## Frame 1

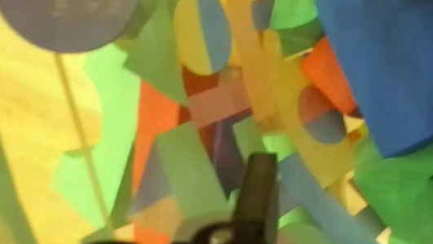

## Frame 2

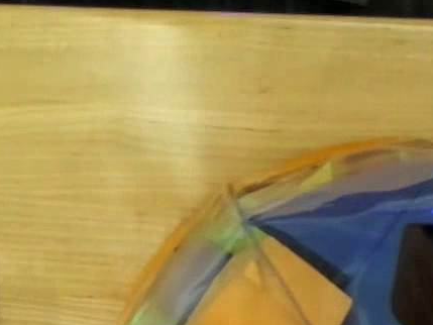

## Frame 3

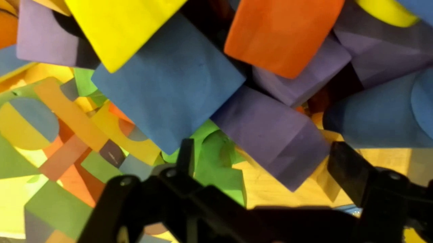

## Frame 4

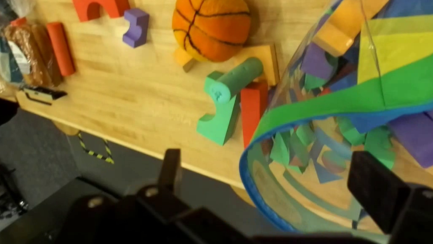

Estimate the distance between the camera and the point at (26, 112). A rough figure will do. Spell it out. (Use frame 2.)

Three hundred ninety-seven millimetres

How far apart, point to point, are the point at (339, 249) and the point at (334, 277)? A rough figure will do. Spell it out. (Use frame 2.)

Ten millimetres

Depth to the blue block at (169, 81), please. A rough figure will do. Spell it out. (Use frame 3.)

One hundred fifty-four millimetres

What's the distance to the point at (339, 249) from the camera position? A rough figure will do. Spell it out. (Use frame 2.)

Two hundred seventy-six millimetres

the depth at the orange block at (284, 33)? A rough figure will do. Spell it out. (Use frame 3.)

One hundred one millimetres

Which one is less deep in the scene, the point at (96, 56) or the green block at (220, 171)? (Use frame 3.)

The point at (96, 56)

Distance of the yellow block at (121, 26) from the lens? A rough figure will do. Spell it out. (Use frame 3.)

One hundred thirteen millimetres

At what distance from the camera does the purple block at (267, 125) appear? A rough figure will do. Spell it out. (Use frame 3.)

One hundred forty-seven millimetres

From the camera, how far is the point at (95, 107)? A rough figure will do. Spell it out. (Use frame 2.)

Three hundred ninety-six millimetres

